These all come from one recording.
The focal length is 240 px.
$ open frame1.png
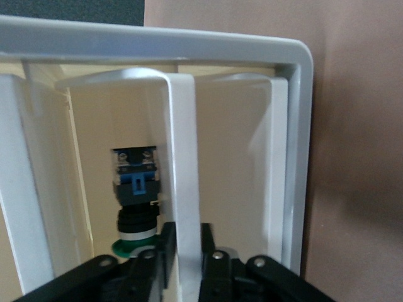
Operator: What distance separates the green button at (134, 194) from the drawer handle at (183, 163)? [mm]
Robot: 77
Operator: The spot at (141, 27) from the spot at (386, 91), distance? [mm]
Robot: 118
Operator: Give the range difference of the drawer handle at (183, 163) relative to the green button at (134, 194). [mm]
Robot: -60
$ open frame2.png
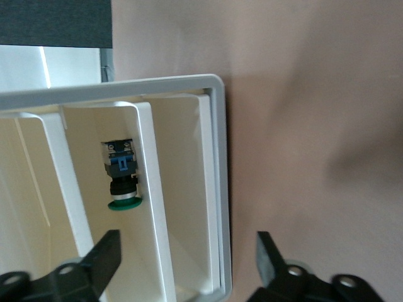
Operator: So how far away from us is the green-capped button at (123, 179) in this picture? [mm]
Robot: 280
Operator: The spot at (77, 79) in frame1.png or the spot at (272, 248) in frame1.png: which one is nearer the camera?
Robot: spot at (77, 79) in frame1.png
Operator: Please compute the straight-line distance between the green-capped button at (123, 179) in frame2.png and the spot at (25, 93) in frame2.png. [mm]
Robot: 140
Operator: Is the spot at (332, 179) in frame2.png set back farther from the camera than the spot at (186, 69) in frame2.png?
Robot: No
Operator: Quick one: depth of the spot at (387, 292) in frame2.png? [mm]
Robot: 153
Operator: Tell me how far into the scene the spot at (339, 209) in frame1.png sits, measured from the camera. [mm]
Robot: 146
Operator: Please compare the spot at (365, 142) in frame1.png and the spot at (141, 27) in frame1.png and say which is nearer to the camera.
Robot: spot at (141, 27) in frame1.png
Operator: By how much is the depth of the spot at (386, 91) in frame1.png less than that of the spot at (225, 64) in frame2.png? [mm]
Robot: 131
